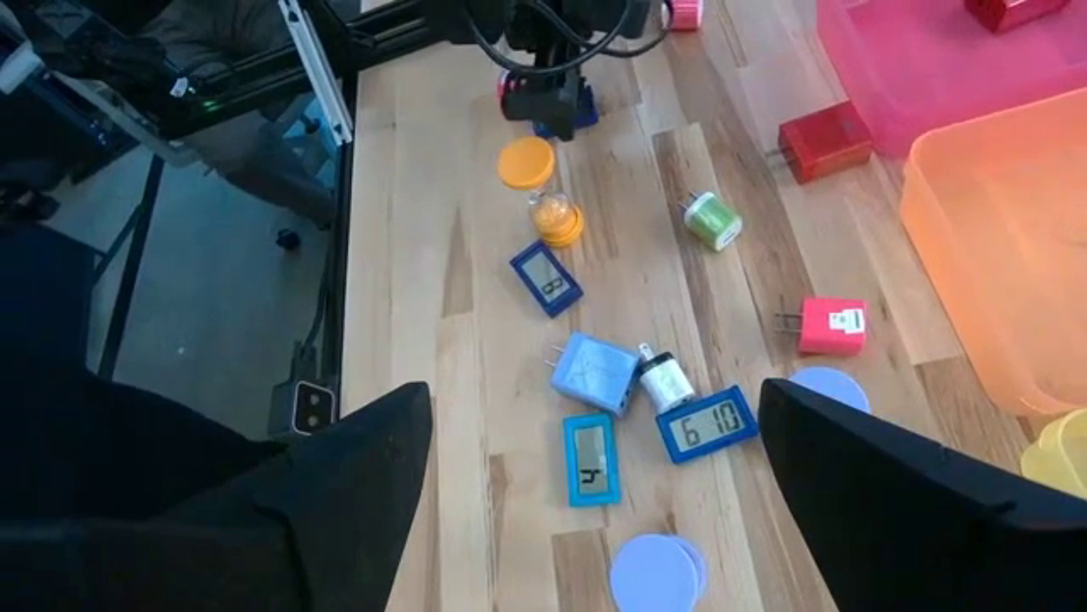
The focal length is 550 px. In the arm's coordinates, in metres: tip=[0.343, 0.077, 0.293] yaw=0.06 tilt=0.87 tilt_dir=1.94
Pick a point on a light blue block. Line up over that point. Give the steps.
Light blue block: at (593, 368)
Spot straight below the gripper: (724, 521)
Error right in the image ≈ -0.077 m
Error up in the image ≈ 0.106 m
Image right, in the arm's axes = (cos(yaw), sin(yaw)) = (cos(0.06), sin(0.06)) = (0.998, 0.060)
Image up, in the arm's axes = (-sin(yaw), cos(yaw)) = (-0.060, 0.998)
Move = error right × image right + error up × image up = -0.077 × (0.998, 0.060) + 0.106 × (-0.060, 0.998) = (-0.083, 0.101) m
New position = tip + move = (0.343, 0.077) + (-0.083, 0.101) = (0.260, 0.178) m
Distance to move = √((-0.083)² + 0.101²) = 0.131 m
Already lined up (within 0.02 m)? 0.131 ≥ 0.02, so no
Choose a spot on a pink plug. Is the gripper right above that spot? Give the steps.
Pink plug: at (831, 323)
Spot straight below the gripper: (724, 521)
Error right in the image ≈ 0.085 m
Error up in the image ≈ 0.117 m
Image right, in the arm's axes = (cos(yaw), sin(yaw)) = (cos(0.06), sin(0.06)) = (0.998, 0.060)
Image up, in the arm's axes = (-sin(yaw), cos(yaw)) = (-0.060, 0.998)
Move = error right × image right + error up × image up = 0.085 × (0.998, 0.060) + 0.117 × (-0.060, 0.998) = (0.078, 0.122) m
New position = tip + move = (0.343, 0.077) + (0.078, 0.122) = (0.421, 0.199) m
Distance to move = √(0.078² + 0.122²) = 0.145 m
Lined up (within 0.02 m)? 0.145 ≥ 0.02, so no
